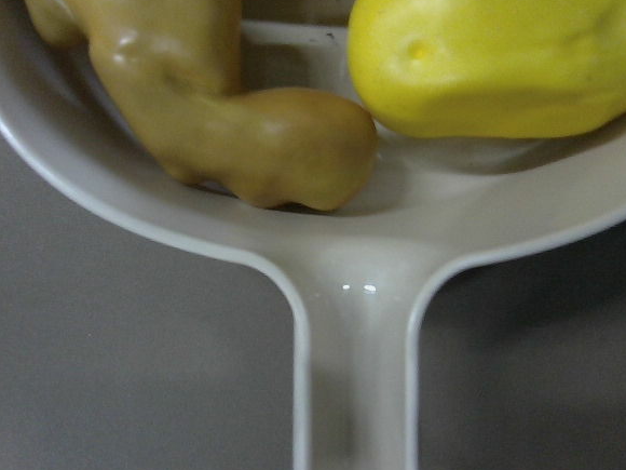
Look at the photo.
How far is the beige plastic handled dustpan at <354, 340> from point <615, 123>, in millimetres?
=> I'd say 105 mm.
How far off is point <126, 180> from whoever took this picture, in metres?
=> The camera is 0.151 m from point <126, 180>.
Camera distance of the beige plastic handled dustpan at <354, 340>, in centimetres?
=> Approximately 15.0 cm.
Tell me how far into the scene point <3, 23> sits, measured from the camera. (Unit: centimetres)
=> Its depth is about 14.8 cm.
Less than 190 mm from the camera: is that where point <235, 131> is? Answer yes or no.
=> yes
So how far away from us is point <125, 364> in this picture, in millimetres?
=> Estimated at 195 mm.
